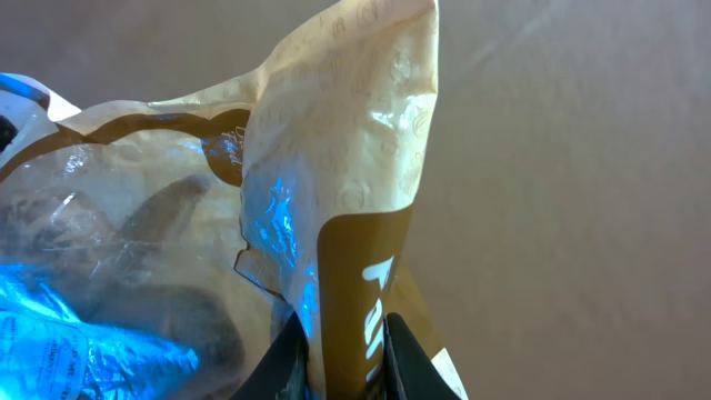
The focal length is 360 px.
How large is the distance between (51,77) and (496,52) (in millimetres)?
218

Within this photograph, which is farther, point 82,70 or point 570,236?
point 570,236

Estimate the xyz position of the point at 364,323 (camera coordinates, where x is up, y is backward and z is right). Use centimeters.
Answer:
(-2.6, -7.5, 0.3)

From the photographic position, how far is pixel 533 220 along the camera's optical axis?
25.0cm

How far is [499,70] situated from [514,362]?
23.7 cm

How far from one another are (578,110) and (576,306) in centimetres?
16.3

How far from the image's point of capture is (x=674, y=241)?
0.971ft

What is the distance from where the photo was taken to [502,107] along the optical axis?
0.21 m

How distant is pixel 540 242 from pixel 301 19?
217 mm

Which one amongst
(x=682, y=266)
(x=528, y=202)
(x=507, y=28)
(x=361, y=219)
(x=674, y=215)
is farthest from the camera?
(x=682, y=266)

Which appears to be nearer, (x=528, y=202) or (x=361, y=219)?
(x=361, y=219)

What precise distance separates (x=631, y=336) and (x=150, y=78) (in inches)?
16.70

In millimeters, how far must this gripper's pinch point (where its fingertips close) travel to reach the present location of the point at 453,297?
181

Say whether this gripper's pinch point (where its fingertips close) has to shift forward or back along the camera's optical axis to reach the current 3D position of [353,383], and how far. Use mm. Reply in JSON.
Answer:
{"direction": "back", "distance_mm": 19}

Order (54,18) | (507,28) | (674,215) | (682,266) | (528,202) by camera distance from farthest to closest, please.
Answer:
(682,266), (674,215), (528,202), (507,28), (54,18)

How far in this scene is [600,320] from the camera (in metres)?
0.31

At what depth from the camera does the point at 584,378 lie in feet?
1.09

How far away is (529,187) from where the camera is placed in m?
0.24

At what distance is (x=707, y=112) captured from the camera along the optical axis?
0.26 m

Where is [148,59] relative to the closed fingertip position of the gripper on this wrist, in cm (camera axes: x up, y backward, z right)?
(9.7, -6.5, -9.1)

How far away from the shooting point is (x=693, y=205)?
0.29m

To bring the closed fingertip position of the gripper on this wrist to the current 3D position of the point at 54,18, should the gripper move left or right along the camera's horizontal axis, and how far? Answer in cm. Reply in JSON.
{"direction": "left", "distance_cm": 12.2}

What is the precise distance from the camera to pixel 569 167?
242mm

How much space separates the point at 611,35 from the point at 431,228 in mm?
159

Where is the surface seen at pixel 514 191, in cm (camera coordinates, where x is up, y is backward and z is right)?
(0.5, -23.7, 10.7)

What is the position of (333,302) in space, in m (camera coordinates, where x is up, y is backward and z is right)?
(-0.022, -0.076, -0.004)

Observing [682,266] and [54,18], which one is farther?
[682,266]
